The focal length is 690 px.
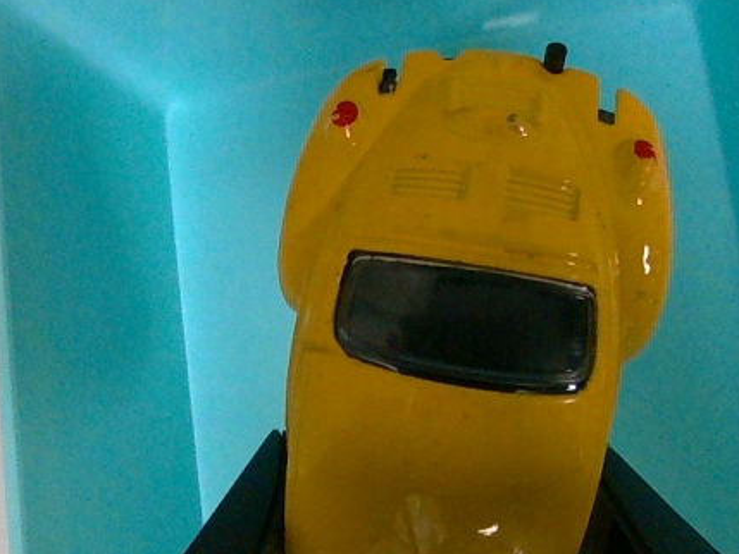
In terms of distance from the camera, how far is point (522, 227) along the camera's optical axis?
72 mm

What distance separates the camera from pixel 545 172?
0.245 ft

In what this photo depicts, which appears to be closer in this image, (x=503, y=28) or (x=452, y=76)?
(x=452, y=76)

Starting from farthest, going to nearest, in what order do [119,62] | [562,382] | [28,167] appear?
[119,62] > [28,167] > [562,382]

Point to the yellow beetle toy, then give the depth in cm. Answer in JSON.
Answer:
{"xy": [467, 369], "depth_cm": 6.9}

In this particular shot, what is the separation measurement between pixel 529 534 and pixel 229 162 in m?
0.24

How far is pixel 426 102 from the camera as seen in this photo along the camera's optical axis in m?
0.08

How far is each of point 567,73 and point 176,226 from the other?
0.23 m

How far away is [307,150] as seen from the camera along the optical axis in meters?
0.09

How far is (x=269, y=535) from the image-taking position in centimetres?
7.4

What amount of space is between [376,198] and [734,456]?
0.23 metres

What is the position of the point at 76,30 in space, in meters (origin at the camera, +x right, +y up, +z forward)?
(-0.096, 0.081, 0.223)

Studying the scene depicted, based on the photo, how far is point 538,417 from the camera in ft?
0.23

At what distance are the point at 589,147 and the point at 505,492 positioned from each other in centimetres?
4.0

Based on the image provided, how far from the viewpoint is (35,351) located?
197 mm

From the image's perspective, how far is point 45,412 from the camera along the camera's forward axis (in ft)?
0.65

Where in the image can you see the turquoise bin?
[80, 384]

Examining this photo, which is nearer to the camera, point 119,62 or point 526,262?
point 526,262

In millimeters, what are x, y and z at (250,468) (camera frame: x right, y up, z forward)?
(-14, -23, 81)
